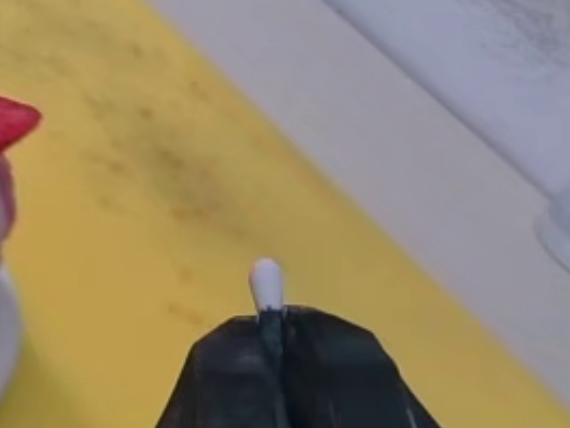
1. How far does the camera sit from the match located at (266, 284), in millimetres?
110 mm
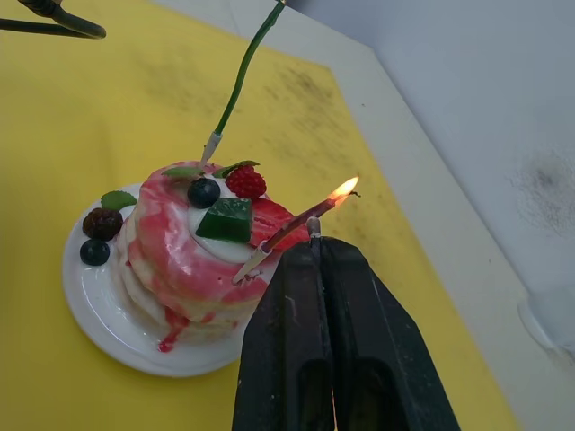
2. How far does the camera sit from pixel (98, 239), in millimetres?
189 mm
